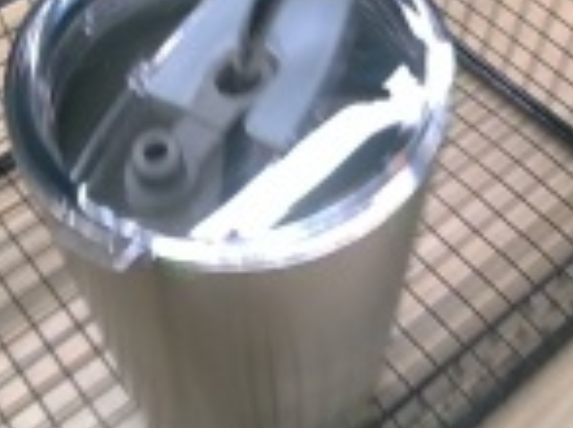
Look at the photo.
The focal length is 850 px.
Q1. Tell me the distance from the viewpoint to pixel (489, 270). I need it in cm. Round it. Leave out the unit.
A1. 34

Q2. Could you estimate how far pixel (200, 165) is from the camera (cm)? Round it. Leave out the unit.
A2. 16

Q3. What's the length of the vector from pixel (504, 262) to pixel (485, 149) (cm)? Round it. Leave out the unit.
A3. 6

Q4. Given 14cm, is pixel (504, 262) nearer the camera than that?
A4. no

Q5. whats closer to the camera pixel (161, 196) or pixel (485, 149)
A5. pixel (161, 196)

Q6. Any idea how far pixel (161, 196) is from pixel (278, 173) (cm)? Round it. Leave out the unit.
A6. 2

